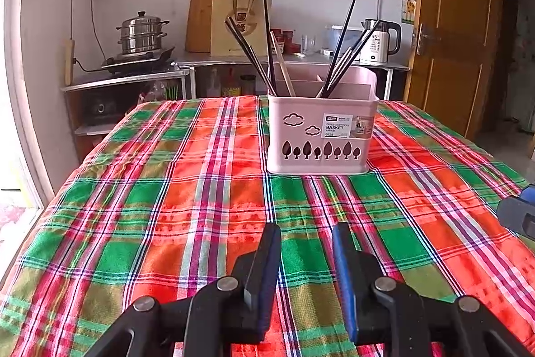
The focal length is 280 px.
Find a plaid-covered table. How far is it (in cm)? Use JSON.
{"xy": [154, 213], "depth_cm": 28.2}
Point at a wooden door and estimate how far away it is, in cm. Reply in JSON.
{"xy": [452, 10], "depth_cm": 131.0}
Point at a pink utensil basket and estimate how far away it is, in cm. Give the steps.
Position in the image: (321, 136)
Edges: (269, 118), (374, 120)
Size in the image = √((374 - 269)² + (120 - 118)²) = 105 px
Physical size ≈ 13.9 cm
Distance = focal length × physical size / size in the image = 280 × 13.9 / 105 = 37.1 cm
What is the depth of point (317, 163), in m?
0.392
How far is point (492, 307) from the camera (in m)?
0.192
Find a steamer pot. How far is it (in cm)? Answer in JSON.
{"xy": [143, 37], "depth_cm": 114.0}
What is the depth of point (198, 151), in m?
0.421
